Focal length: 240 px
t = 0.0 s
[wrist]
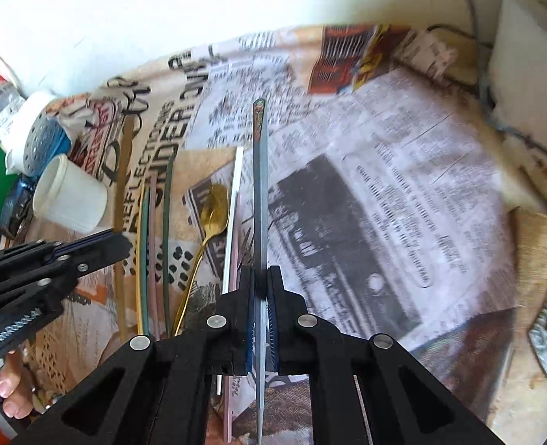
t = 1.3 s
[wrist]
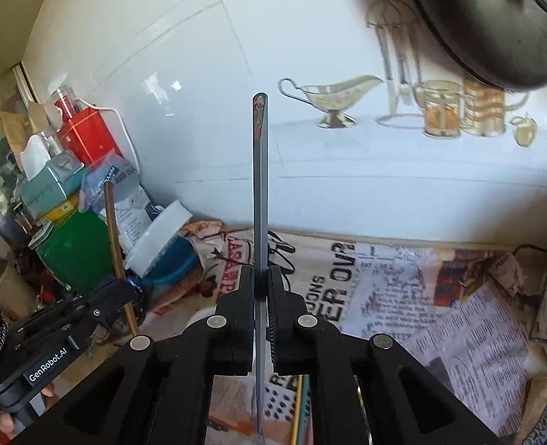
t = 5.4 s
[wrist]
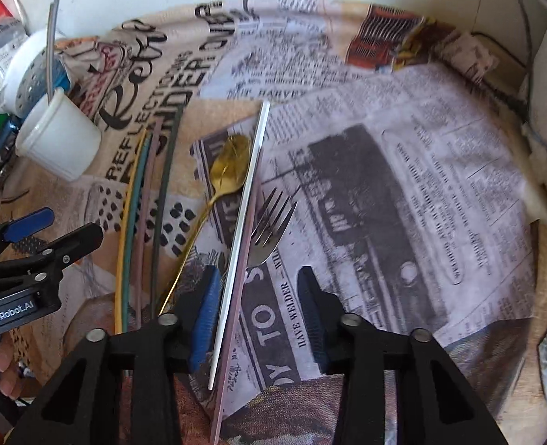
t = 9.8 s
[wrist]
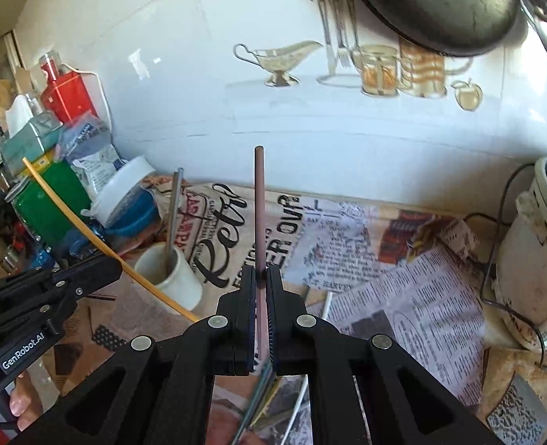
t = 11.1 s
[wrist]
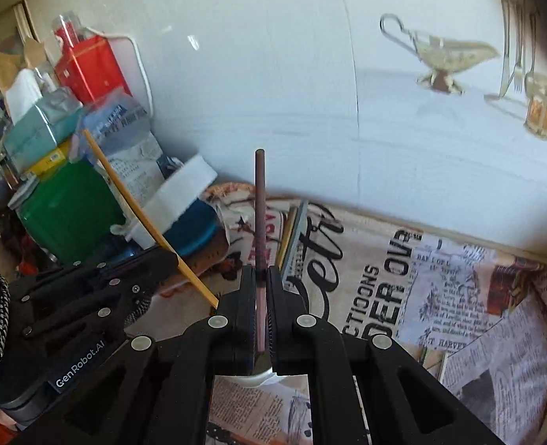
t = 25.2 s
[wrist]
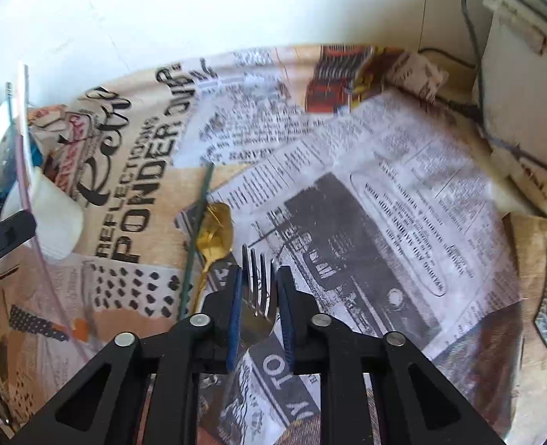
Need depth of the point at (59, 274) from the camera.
About 8.2 in.
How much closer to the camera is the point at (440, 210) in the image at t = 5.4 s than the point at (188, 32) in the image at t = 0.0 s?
4.0 in.
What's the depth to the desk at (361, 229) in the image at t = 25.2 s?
About 7.4 in.
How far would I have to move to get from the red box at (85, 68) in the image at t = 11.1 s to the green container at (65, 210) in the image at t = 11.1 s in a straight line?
About 10.3 in.
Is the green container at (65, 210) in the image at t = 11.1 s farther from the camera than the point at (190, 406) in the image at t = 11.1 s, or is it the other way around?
The green container at (65, 210) in the image at t = 11.1 s.
